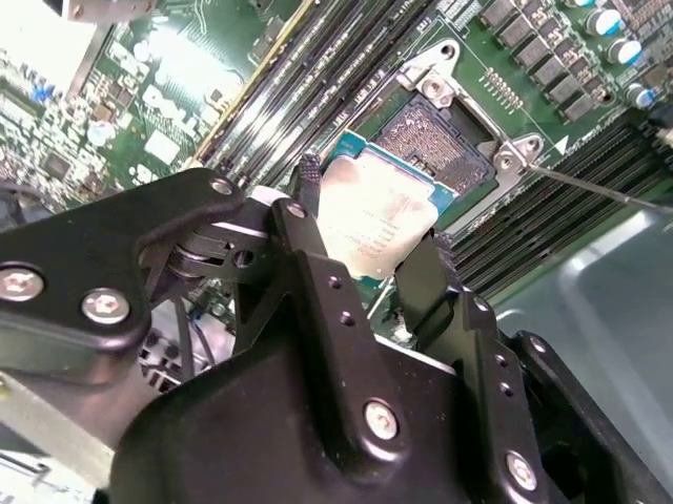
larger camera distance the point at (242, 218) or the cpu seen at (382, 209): The cpu seen at (382, 209).
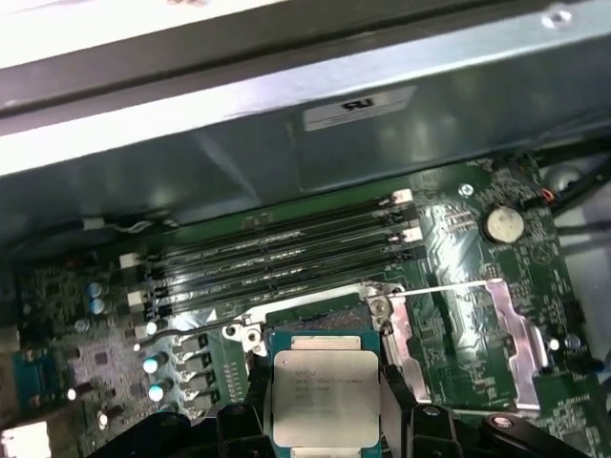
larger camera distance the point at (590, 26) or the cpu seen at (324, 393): The cpu seen at (324, 393).
